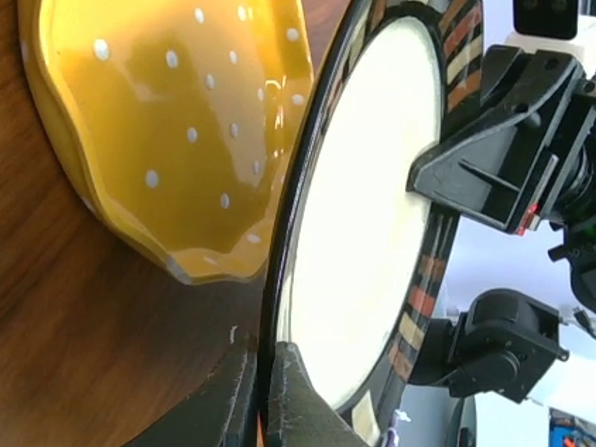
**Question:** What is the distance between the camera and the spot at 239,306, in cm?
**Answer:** 29.8 centimeters

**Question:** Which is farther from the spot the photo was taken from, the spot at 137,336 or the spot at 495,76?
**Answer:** the spot at 495,76

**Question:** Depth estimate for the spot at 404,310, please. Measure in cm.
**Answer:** 29.5 centimeters

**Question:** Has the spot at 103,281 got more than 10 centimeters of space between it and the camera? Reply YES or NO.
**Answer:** YES

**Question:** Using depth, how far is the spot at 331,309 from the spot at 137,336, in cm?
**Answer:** 8.0 centimeters

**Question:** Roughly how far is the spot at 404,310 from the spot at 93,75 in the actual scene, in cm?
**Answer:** 19.1 centimeters

